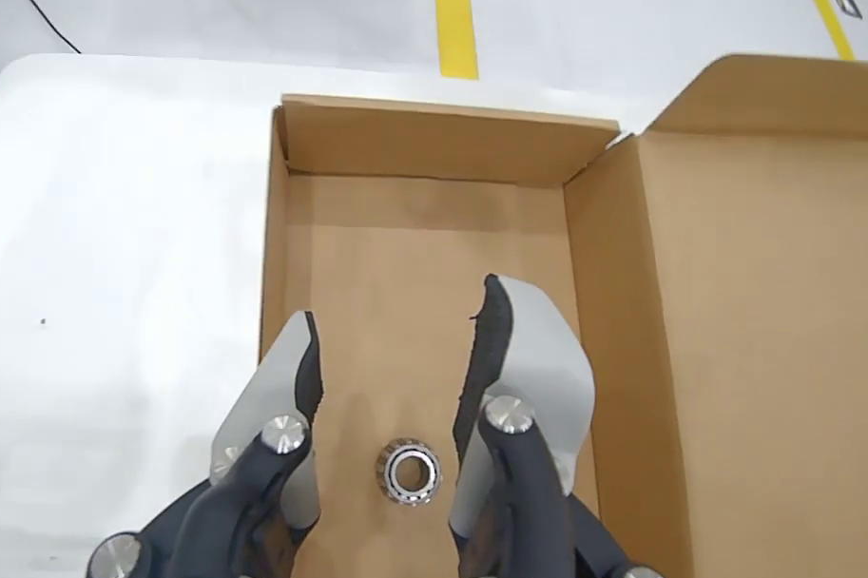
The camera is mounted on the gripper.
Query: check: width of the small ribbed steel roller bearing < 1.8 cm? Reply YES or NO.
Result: NO
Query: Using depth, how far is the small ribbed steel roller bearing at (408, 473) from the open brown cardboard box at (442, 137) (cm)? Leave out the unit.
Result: 20.1
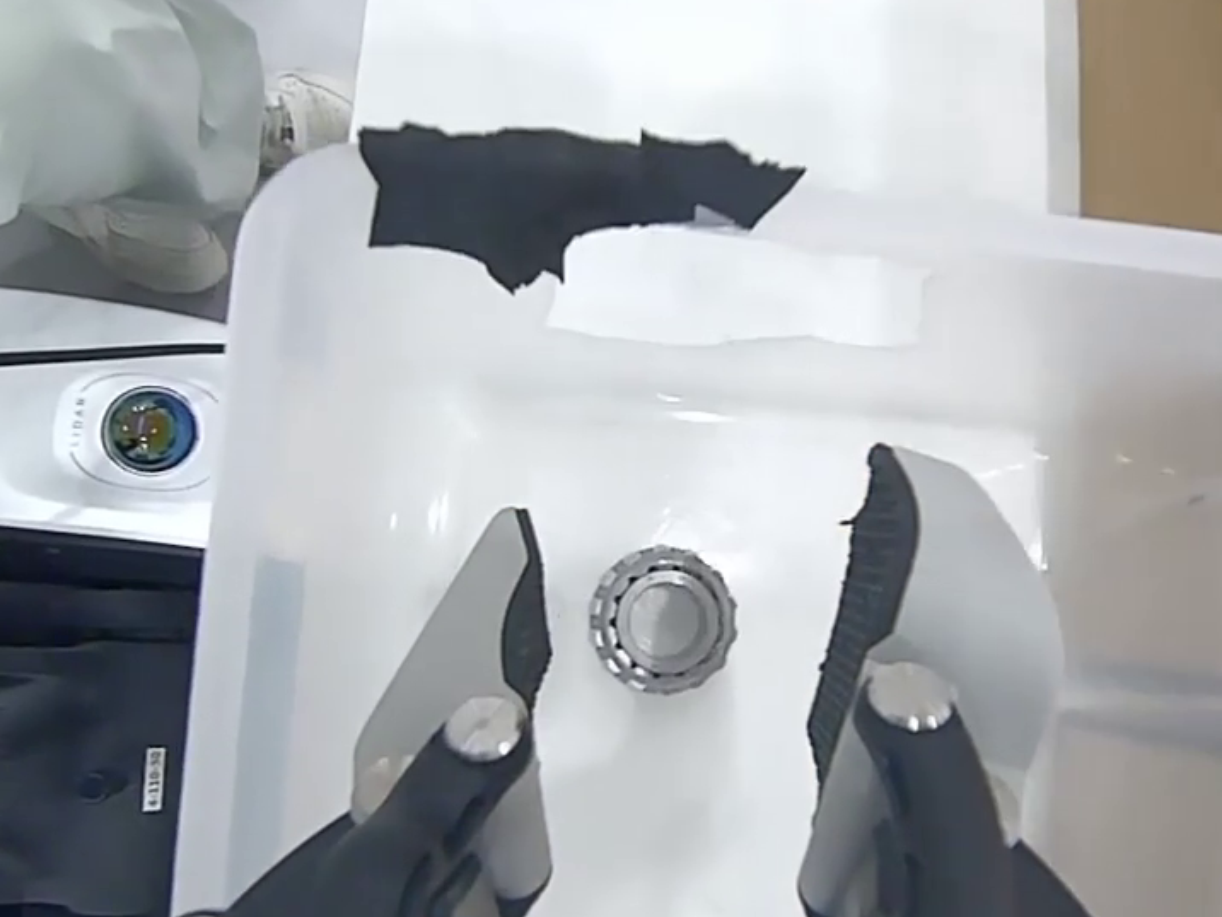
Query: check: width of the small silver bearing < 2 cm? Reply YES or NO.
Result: NO
